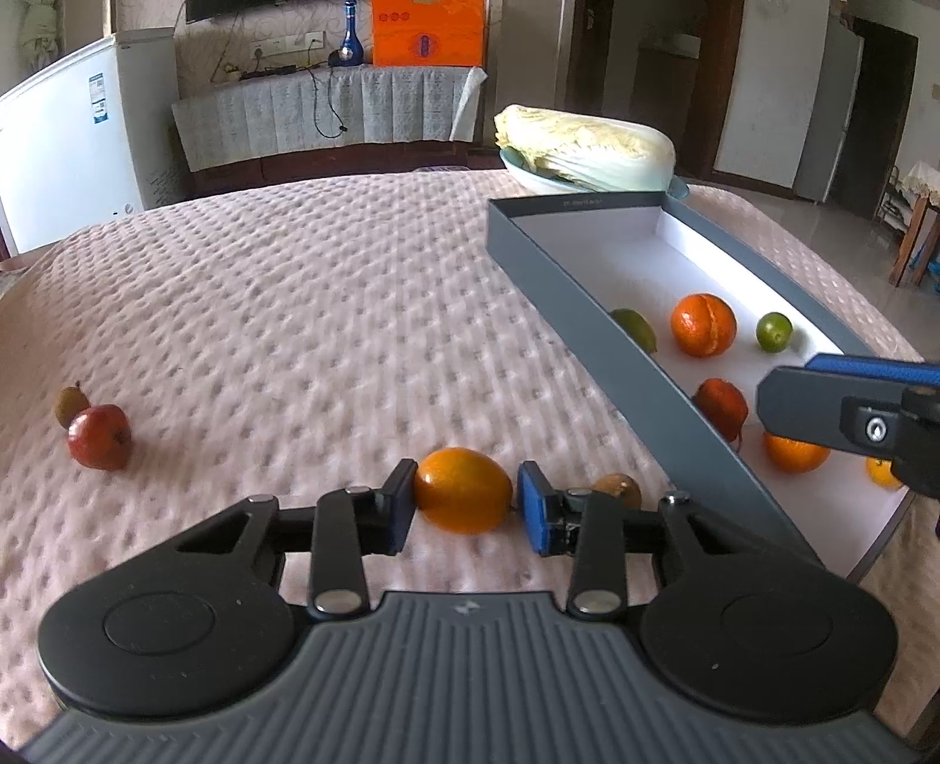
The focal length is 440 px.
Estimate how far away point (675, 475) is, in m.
0.172
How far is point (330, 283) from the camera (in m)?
0.282
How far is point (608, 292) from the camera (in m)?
0.280
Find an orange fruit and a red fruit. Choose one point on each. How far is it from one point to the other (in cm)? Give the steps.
Orange fruit: pixel (462, 489), depth ~ 13.5 cm
Red fruit: pixel (99, 434), depth ~ 14.8 cm
Difference in the image plane ~ 17.0 cm
Depth difference = 14.8 - 13.5 = 1.3 cm
Total distance = sqrt(difference in the image plane**2 + depth difference**2) = sqrt(17.0**2 + 1.3**2) = 17.0 cm
